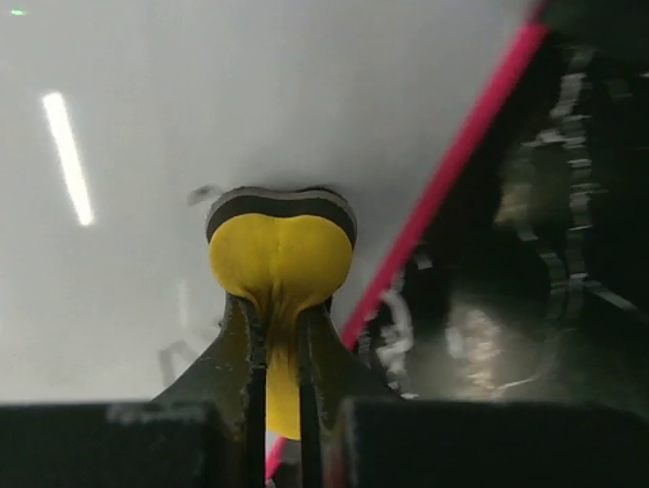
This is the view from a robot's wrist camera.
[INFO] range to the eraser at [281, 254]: 12.4cm
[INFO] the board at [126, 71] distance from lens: 11.9cm
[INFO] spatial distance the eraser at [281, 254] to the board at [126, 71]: 5.5cm
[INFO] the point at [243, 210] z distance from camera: 12.3cm
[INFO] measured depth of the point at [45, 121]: 12.3cm
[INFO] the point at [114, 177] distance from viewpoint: 13.2cm
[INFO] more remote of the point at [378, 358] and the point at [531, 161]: the point at [378, 358]
